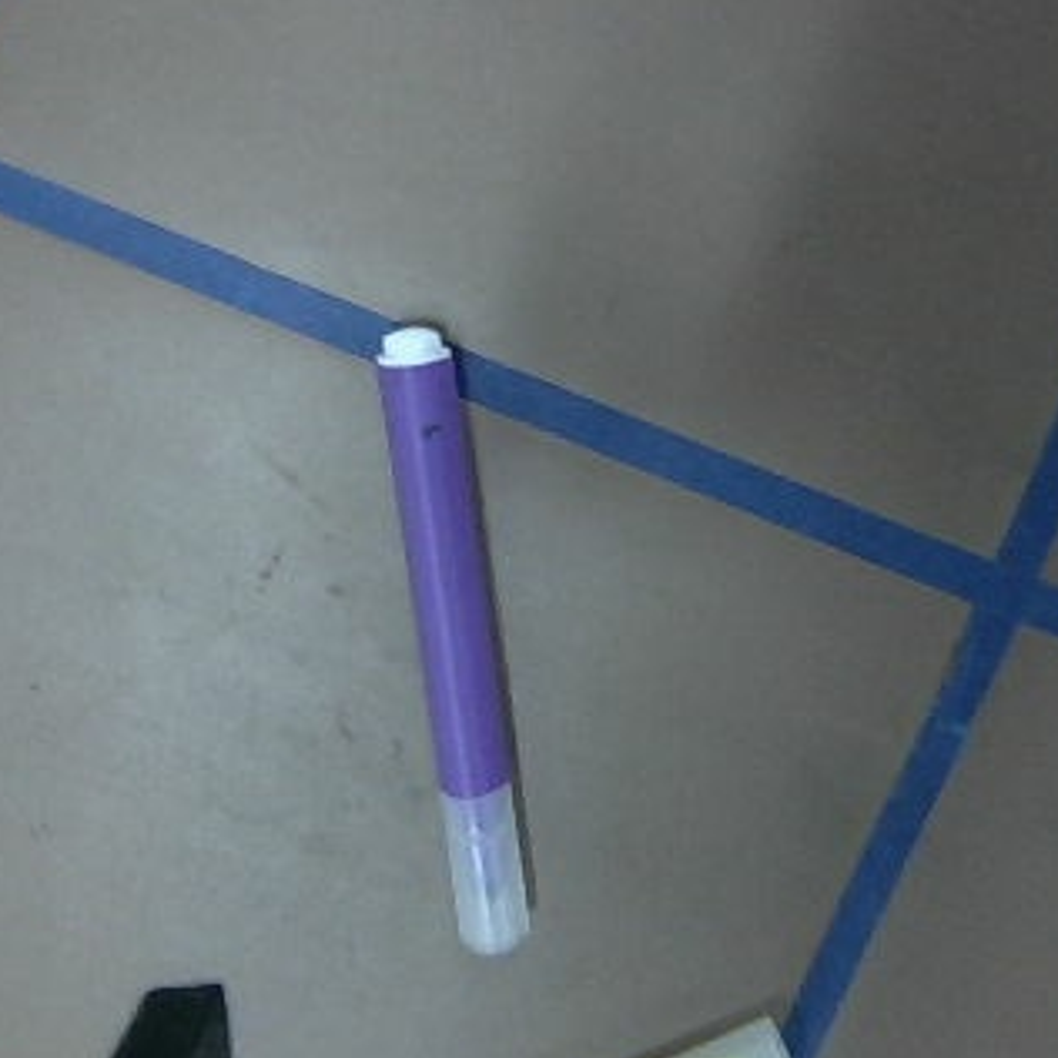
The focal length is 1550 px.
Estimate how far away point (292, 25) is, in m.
0.29
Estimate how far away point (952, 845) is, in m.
0.32
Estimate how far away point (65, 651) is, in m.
0.32
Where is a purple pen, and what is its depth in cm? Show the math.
Pixel: (426, 433)
Edge pixels: (412, 326), (503, 952)
Apparent size = sqrt((503 - 412)^2 + (952 - 326)^2) = 633 px
True size: about 13.1 cm
Depth = focal length * true size / apparent size = 1550 * 13.1 / 633 = 32.1 cm
